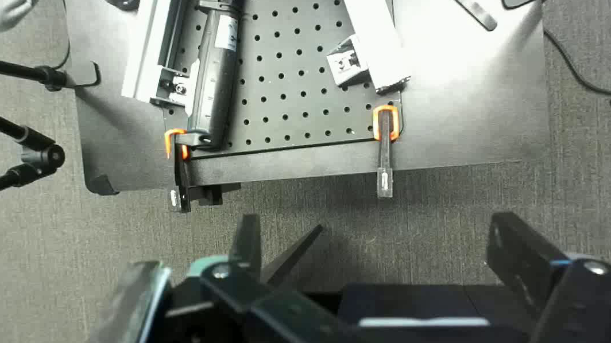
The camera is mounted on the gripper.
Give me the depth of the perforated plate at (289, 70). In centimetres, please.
~51.2 cm

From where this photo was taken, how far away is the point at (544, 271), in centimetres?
~12.7 cm

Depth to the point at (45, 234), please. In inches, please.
~60.1 in

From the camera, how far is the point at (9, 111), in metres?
~1.517 m

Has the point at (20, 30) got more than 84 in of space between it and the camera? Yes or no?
No

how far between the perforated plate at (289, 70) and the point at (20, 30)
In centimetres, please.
~143.7 cm

